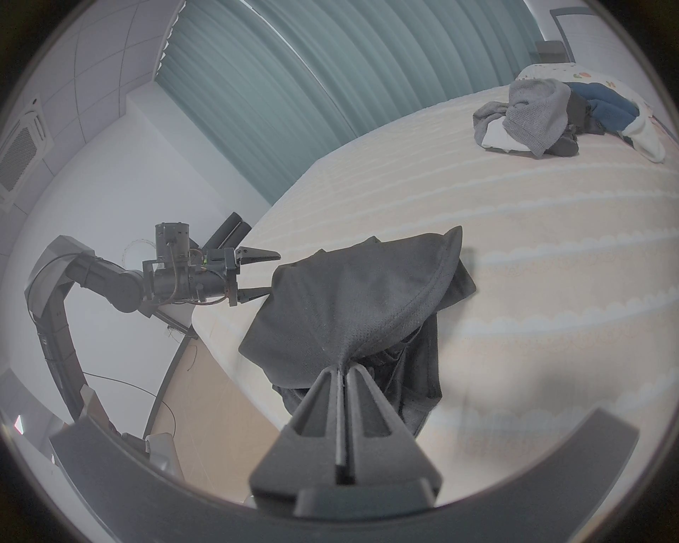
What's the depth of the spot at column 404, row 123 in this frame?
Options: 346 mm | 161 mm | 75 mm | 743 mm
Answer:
743 mm
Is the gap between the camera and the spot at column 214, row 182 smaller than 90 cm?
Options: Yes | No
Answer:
No
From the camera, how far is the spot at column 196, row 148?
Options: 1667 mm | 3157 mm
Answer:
1667 mm
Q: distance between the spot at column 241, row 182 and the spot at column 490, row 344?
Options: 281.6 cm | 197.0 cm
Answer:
281.6 cm
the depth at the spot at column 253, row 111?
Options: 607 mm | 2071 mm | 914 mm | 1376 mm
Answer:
1376 mm
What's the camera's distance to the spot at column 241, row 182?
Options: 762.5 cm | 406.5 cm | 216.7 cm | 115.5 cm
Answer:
216.7 cm
